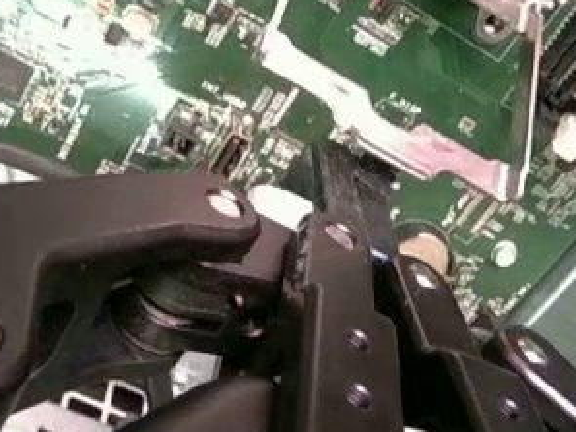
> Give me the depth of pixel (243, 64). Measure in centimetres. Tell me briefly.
The depth of pixel (243, 64) is 19.8 cm.
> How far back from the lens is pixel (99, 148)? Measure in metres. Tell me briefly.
Pixel (99, 148) is at a depth of 0.207 m.
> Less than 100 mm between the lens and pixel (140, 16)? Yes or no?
No.
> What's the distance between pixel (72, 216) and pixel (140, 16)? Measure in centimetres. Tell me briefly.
The direct distance between pixel (72, 216) and pixel (140, 16) works out to 11.0 cm.
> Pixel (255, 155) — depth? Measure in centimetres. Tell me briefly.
Pixel (255, 155) has a depth from the camera of 21.1 cm.
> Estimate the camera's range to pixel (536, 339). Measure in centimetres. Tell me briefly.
Looking through the camera, pixel (536, 339) is about 12.4 cm away.
